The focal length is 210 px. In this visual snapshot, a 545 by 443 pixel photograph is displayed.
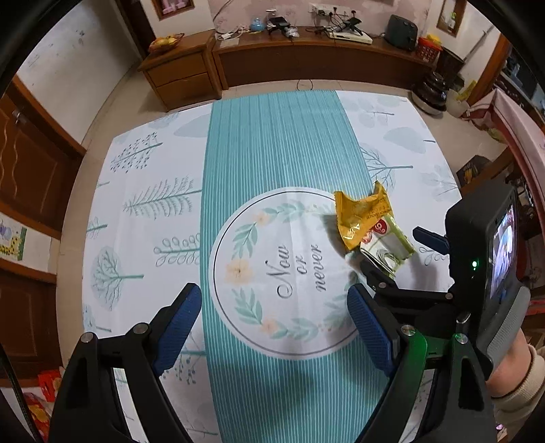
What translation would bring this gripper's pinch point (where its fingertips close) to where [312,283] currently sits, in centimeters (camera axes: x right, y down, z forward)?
(4.4, 2.1, 8.4)

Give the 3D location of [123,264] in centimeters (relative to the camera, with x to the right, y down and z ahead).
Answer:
(-20.5, 4.7, 23.6)

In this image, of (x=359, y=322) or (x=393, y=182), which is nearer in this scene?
(x=359, y=322)

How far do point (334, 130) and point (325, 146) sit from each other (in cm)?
3.9

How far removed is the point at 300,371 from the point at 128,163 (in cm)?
40.2

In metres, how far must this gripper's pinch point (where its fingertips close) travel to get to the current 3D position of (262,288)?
0.091

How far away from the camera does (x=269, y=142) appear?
10.79 inches

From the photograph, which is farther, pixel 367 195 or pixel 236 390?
pixel 367 195

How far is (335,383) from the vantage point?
17.8 centimetres

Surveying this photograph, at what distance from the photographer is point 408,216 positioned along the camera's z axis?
0.747ft

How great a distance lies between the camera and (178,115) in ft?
1.026

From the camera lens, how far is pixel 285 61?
1.049 meters

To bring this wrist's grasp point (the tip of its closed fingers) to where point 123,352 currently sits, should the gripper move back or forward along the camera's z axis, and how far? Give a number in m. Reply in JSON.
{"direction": "back", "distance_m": 0.075}

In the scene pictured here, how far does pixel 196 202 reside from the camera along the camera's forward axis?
25.4 centimetres

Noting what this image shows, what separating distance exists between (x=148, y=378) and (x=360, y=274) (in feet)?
0.705

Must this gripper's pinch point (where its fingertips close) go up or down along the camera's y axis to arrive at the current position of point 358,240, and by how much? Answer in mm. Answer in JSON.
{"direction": "up", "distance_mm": 24}

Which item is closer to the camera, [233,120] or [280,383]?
[280,383]

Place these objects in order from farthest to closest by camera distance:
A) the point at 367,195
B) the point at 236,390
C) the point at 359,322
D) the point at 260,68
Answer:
the point at 260,68
the point at 367,195
the point at 236,390
the point at 359,322

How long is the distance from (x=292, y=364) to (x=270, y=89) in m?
1.491

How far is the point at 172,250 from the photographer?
0.237m

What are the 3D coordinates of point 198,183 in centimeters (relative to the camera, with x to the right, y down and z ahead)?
(-9.7, -6.3, 26.2)

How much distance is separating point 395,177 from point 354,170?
62 millimetres

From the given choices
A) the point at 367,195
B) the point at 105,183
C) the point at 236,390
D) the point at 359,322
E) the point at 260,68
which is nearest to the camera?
the point at 359,322

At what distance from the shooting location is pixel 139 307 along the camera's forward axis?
217 mm

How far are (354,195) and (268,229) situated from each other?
113 millimetres

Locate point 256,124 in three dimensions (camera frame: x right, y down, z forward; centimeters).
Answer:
(-2.3, -16.0, 28.7)

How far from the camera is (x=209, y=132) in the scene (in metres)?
0.290
